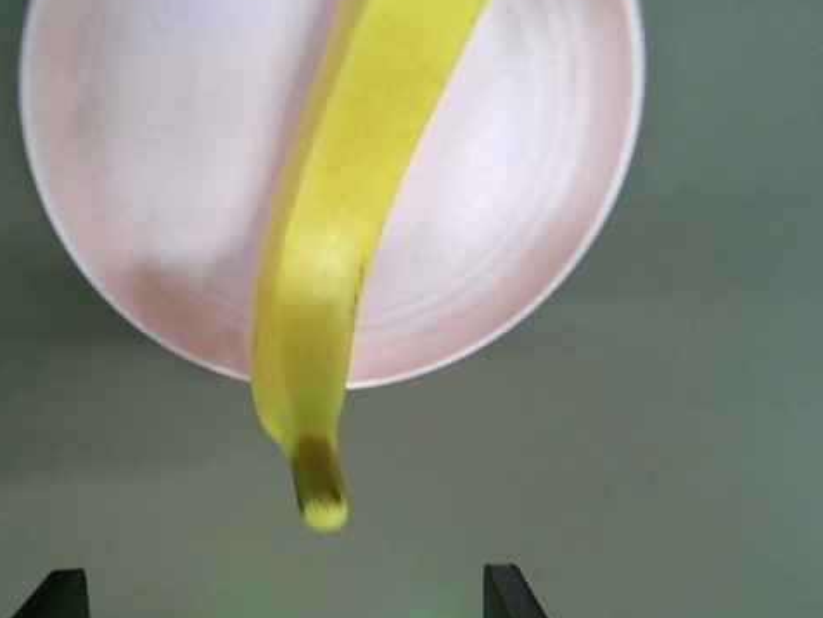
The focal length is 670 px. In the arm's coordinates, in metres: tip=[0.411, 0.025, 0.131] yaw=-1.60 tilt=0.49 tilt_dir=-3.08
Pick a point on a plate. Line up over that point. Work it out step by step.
Plate: pixel (153, 142)
Going straight down, the gripper lands at: (284, 381)
Offset right in the picture ~ -0.042 m
Offset up in the picture ~ 0.066 m
Picture right, in the arm's axes = (cos(yaw), sin(yaw)) = (cos(-1.60), sin(-1.60)) = (-0.029, -1.000)
Picture up, in the arm's axes = (-sin(yaw), cos(yaw)) = (1.000, -0.029)
Move = offset right * picture right + offset up * picture up = -0.042 * (-0.029, -1.000) + 0.066 * (1.000, -0.029) = (0.067, 0.040) m
Target = tip + move = (0.411, 0.025) + (0.067, 0.040) = (0.478, 0.065) m
Distance to move = sqrt(0.067**2 + 0.040**2) = 0.078 m
Lined up before moving (within 0.02 m)? 0.078 >= 0.02, so no
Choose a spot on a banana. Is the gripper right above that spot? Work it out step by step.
Banana: pixel (363, 177)
Going straight down, the gripper lands at: (284, 381)
Offset right in the picture ~ 0.027 m
Offset up in the picture ~ 0.063 m
Picture right, in the arm's axes = (cos(yaw), sin(yaw)) = (cos(-1.60), sin(-1.60)) = (-0.029, -1.000)
Picture up, in the arm's axes = (-sin(yaw), cos(yaw)) = (1.000, -0.029)
Move = offset right * picture right + offset up * picture up = 0.027 * (-0.029, -1.000) + 0.063 * (1.000, -0.029) = (0.062, -0.029) m
Target = tip + move = (0.411, 0.025) + (0.062, -0.029) = (0.473, -0.004) m
Distance to move = sqrt(0.062**2 + (-0.029)**2) = 0.068 m
Lined up (within 0.02 m)? 0.068 >= 0.02, so no
